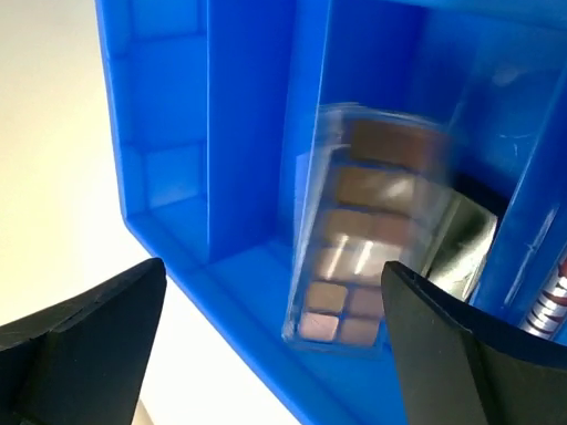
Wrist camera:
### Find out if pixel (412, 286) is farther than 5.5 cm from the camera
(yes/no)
Yes.

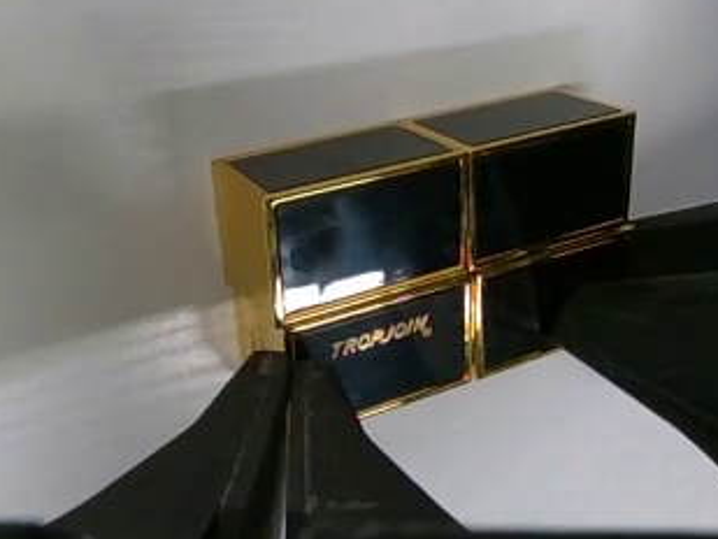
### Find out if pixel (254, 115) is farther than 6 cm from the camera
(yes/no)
Yes.

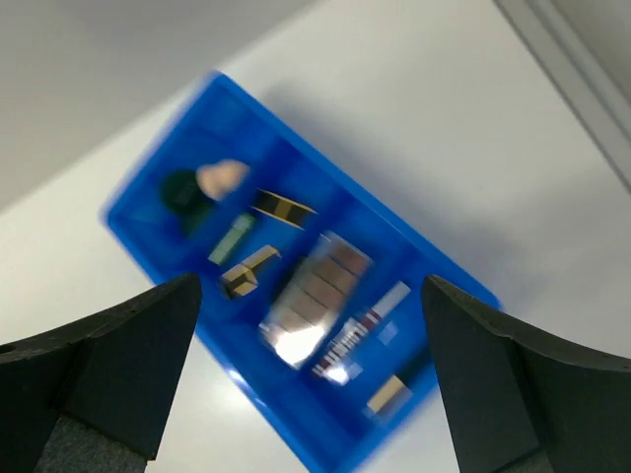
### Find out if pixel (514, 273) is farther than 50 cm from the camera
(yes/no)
No.

